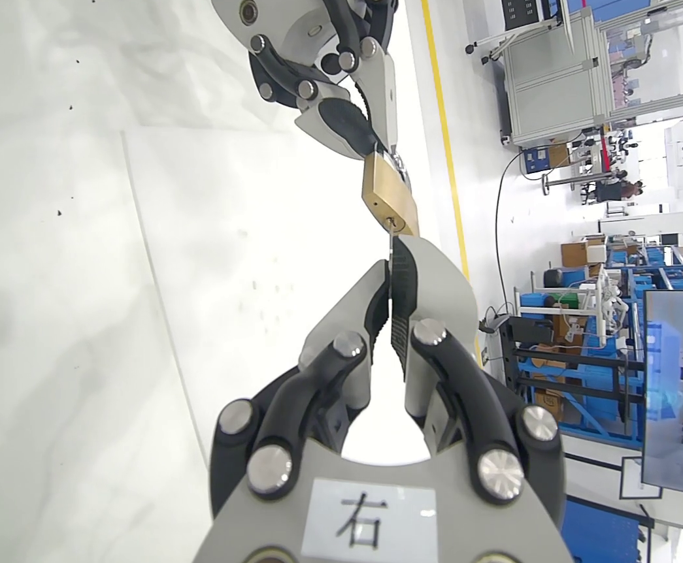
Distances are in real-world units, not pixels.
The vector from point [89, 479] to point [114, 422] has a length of 0.041 meters.
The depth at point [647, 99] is 1.847 meters.
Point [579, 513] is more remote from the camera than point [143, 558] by 1.973 meters.
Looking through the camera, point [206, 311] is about 0.277 meters away.
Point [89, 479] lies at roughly 0.227 meters from the camera.
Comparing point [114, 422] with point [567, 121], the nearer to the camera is point [114, 422].
